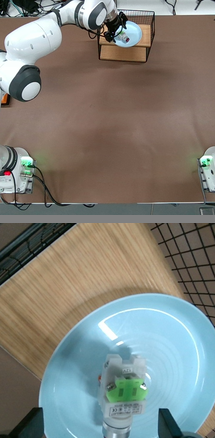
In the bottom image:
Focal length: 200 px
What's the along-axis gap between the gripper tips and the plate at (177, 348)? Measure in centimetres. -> The plate at (177, 348): 4 centimetres.
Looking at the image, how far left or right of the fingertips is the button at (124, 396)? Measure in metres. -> Probably 0.02 metres right.
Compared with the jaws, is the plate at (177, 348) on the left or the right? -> Right, I think.
